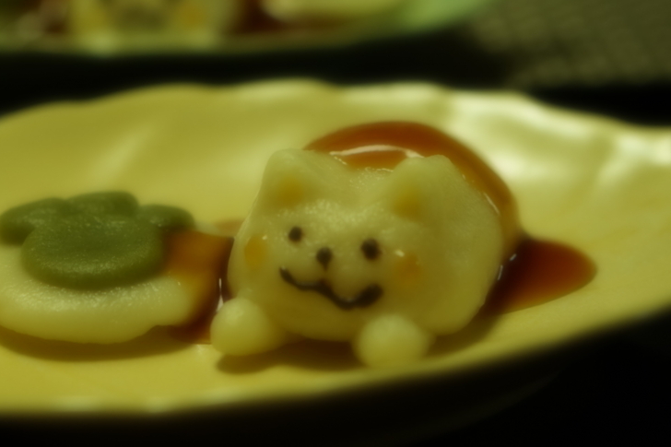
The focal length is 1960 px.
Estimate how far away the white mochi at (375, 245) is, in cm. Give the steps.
Edges: (229, 257), (504, 257)
True size ~ 6.3 cm
Size in pixels = 504 - 229 = 275 px
Distance = focal length * true size / size in pixels = 1960 * 6.3 / 275 = 44.9 cm
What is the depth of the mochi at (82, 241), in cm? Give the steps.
Edges: (0, 242), (193, 220)
True size ~ 4.5 cm
Size in pixels = sqrt((193 - 0)**2 + (242 - 220)**2) = 194 px
Distance = focal length * true size / size in pixels = 1960 * 4.5 / 194 = 45.5 cm
